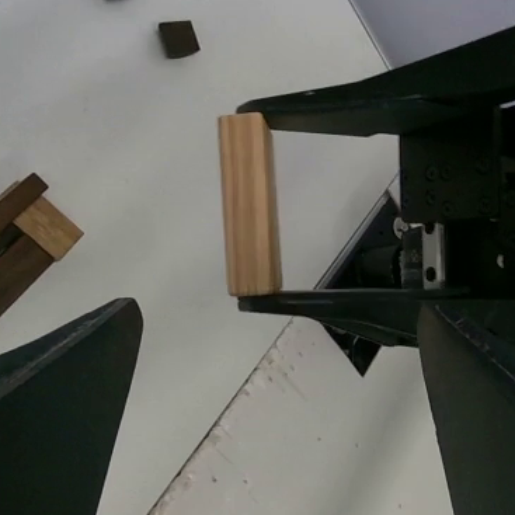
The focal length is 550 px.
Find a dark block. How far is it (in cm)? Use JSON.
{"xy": [178, 35], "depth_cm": 51.2}
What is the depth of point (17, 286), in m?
0.392
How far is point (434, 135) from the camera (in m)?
0.214
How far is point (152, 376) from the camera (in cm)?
48.3
